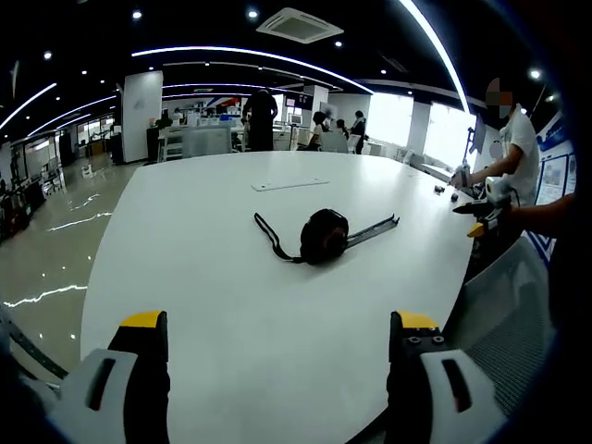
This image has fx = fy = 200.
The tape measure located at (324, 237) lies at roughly 30.2 centimeters from the camera.
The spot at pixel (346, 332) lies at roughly 21.8 centimeters from the camera.
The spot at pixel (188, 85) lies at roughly 456.4 centimeters from the camera.
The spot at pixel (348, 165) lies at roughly 112.8 centimeters from the camera.
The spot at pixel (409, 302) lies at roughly 25.9 centimeters from the camera.
